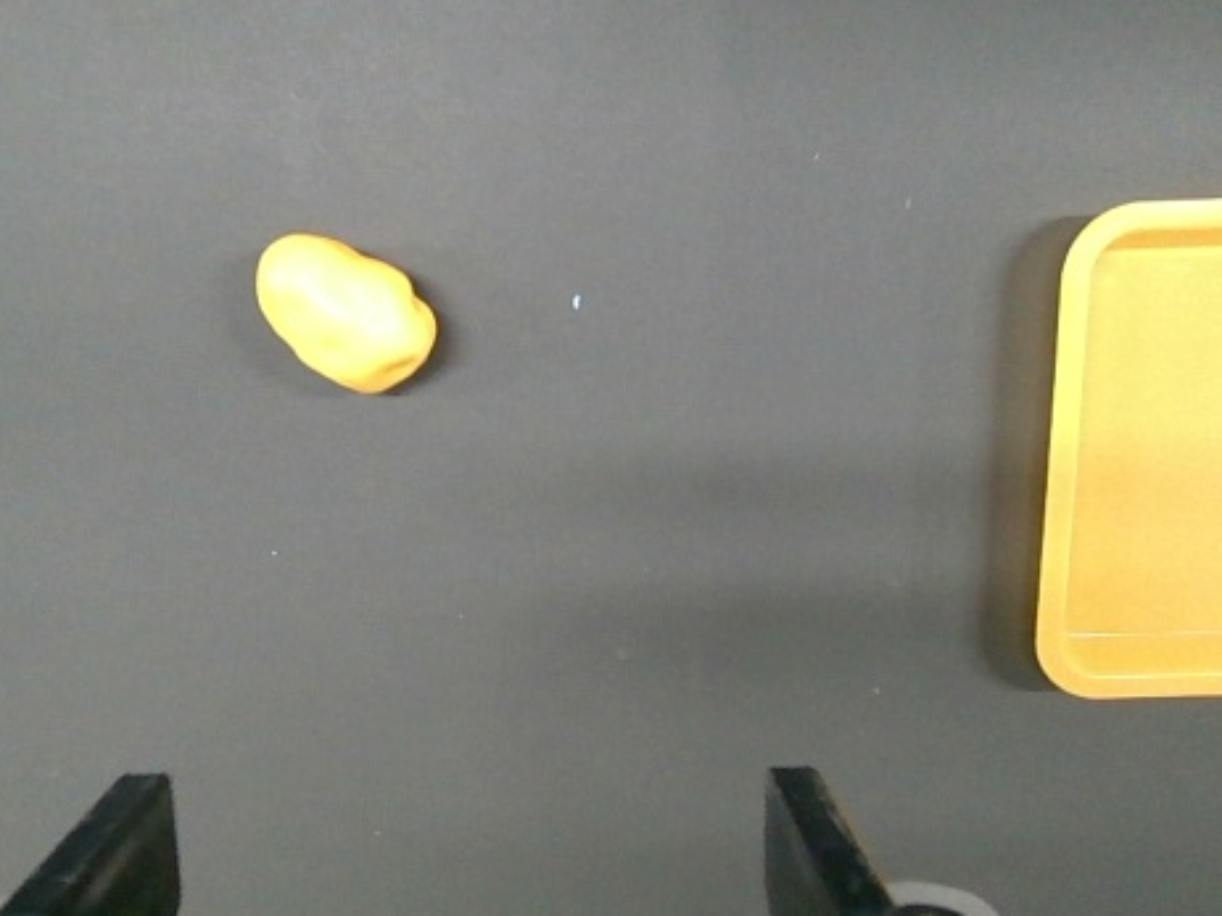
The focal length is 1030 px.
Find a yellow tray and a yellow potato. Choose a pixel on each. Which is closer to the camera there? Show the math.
Yellow tray: pixel (1207, 545), depth ≈ 55.7 cm
Yellow potato: pixel (347, 310), depth ≈ 49.4 cm
Comparison: 49.4 < 55.7
Closer: yellow potato
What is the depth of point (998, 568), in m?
0.568
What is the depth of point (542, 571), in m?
0.575
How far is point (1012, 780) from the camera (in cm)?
59.7
